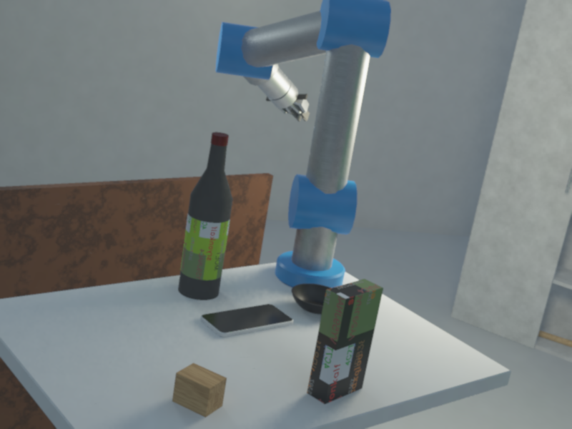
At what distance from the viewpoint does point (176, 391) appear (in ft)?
4.015

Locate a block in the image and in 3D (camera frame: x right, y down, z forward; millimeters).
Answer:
(199,390), at (-120, 243, 1202)

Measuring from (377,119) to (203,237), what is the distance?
9.116 ft

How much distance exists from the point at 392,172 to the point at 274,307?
2.818m

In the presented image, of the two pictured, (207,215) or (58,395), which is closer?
(58,395)

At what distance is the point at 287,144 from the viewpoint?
13.615 ft

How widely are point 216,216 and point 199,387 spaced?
399mm

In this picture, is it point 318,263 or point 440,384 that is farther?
point 318,263

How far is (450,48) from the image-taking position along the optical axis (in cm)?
415.4

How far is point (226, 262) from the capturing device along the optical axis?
201.3 centimetres

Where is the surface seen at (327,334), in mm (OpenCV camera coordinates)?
(60, 175, 1269)

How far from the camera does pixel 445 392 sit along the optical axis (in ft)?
4.583

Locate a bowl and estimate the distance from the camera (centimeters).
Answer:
(309, 297), 164.1 centimeters

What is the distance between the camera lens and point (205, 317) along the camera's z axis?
1.485 metres

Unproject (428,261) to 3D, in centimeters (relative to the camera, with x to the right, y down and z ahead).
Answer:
(66.9, 22.0, 406.1)

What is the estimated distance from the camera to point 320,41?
159.3cm

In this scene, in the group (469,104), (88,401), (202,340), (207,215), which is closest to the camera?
(88,401)

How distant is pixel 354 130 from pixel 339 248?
2.414 metres

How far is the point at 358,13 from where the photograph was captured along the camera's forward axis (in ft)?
5.101
